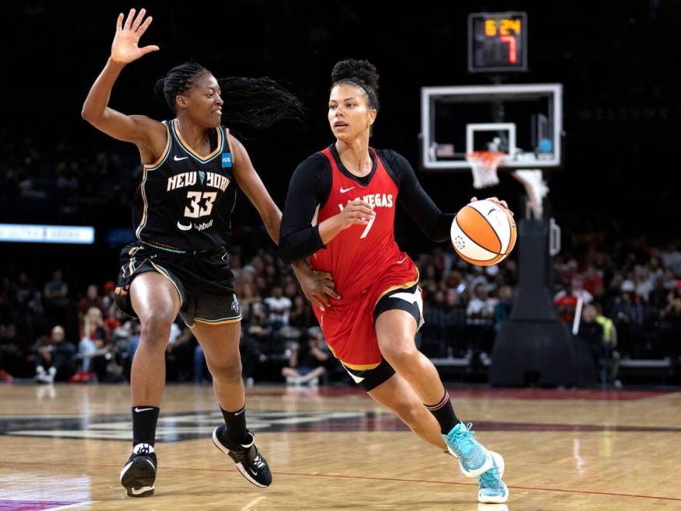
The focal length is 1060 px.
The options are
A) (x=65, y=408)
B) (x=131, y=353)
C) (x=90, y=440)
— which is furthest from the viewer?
(x=131, y=353)

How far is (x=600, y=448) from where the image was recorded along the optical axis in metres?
7.02

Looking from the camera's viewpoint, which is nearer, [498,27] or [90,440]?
[90,440]

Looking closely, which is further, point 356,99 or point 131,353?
point 131,353

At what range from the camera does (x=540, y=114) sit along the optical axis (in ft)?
48.6

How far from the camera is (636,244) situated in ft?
64.8

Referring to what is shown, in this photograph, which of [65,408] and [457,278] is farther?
[457,278]

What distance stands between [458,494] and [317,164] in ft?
5.48

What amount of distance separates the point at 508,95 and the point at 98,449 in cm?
927

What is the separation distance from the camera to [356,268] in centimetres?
491

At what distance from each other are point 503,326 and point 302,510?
35.3 feet

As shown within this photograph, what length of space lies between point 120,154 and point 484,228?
22.3 metres

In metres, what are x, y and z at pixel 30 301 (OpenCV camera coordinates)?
(-5.79, 0.86, 19.73)

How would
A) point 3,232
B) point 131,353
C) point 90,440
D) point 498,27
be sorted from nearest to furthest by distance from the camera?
point 90,440
point 498,27
point 131,353
point 3,232

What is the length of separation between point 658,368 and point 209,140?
1200cm

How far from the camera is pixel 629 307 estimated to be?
15859 mm

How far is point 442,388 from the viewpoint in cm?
468

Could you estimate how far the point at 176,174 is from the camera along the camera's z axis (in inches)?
197

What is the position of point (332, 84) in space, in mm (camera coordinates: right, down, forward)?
(-39, -849, 5235)

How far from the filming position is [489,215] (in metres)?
4.92

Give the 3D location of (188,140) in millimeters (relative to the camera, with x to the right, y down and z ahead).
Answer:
(-738, -560, 5144)

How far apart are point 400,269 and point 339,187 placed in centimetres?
48

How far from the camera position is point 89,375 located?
57.2 feet
